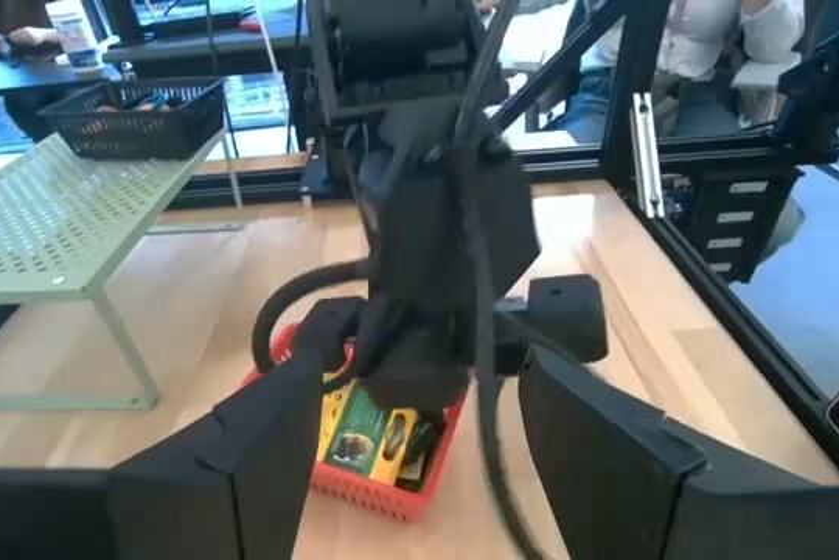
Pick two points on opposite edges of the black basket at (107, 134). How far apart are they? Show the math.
Physical span ≈ 17.2 cm
Edges: (47, 119), (222, 119)
Span in the image = 222 - 47 = 175 px
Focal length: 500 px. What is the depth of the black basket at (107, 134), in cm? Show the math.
Distance from the camera = focal length * physical span / span in the image = 500 * 17.2 / 175 = 49.1 cm
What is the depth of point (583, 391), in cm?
8.4
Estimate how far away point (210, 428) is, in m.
0.069
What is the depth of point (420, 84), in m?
0.234
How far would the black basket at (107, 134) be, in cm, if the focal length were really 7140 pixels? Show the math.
Distance from the camera = focal length * physical span / span in the image = 7140 * 17.2 / 175 = 701.8 cm
